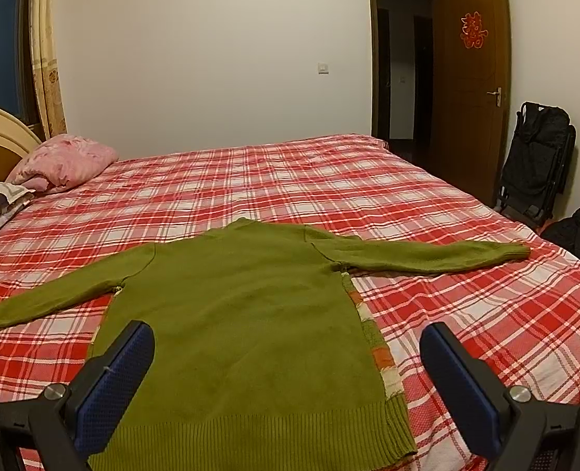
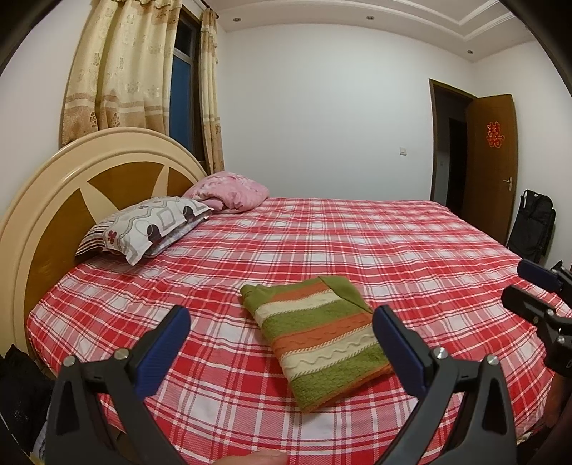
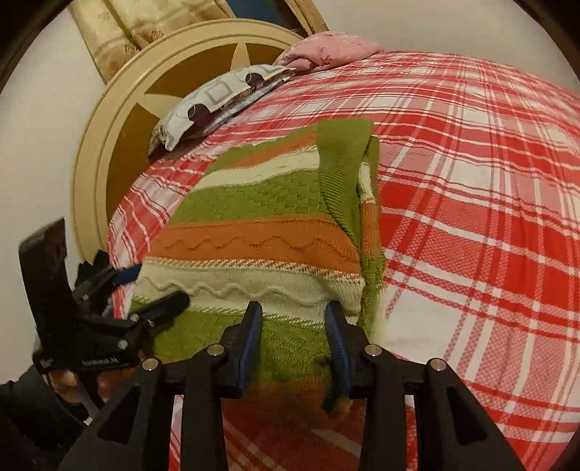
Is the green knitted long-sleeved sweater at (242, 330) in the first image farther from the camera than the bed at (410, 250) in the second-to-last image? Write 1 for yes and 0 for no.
0
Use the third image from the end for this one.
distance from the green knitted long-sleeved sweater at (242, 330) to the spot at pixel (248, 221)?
0.337 m.
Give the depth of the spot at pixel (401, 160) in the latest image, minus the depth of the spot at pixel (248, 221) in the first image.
-0.527 m.
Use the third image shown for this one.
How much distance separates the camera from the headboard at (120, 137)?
0.629 m.
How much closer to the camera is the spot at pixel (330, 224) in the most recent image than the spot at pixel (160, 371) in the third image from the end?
0.237 m.
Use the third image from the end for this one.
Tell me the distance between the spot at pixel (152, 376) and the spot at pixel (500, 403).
0.392 m.
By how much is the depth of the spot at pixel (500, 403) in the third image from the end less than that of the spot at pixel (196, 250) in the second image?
0.675 m.
